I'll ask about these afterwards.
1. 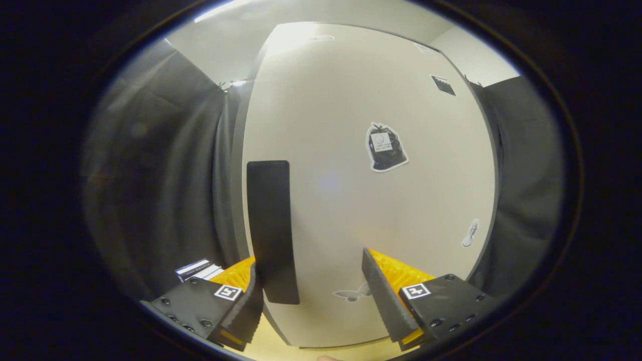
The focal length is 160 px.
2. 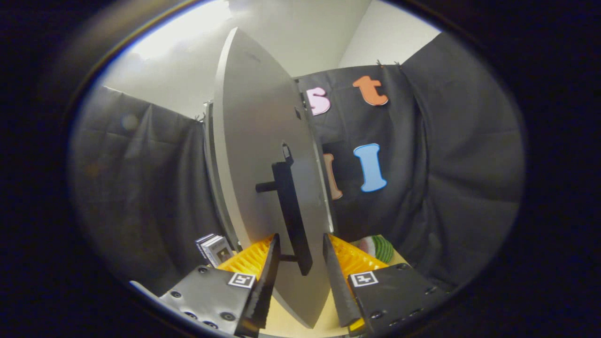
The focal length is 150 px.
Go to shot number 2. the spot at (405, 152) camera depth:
69.9 cm
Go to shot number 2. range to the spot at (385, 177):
76.3 cm
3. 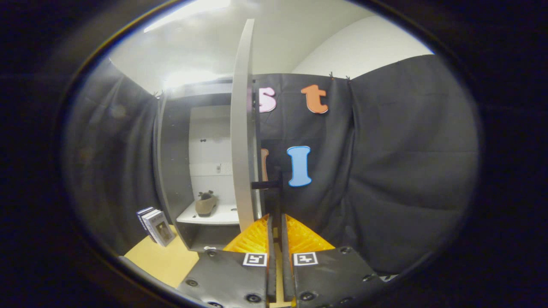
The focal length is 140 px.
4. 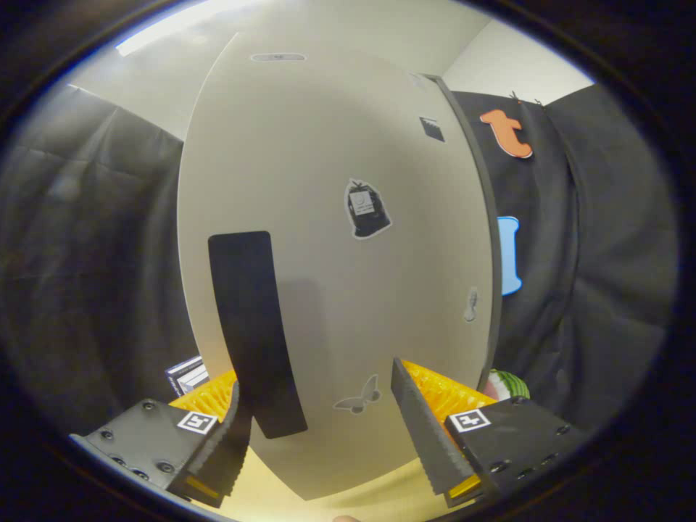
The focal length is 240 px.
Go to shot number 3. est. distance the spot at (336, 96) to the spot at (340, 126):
18.0 cm
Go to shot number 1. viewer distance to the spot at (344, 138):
16.7 cm
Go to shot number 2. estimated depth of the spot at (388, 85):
67.6 cm
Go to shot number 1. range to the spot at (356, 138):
16.7 cm
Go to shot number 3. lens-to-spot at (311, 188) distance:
58.5 cm
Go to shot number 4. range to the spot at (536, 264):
61.8 cm
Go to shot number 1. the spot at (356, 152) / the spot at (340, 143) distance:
2.0 cm
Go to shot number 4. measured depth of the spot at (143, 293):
52.2 cm
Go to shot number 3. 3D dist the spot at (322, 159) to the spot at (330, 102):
32.4 cm
